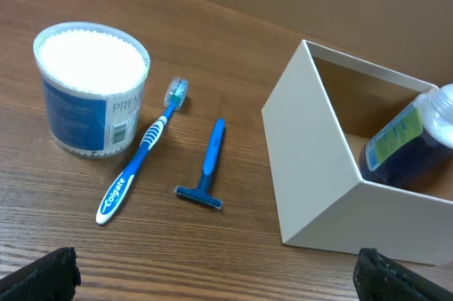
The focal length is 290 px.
(1) would 4.5 cm of forward travel leave the gripper short of the box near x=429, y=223
True or false?
Solution: true
(2) lateral offset of the box from the gripper fingers (cm)?
Solution: right: 16.7
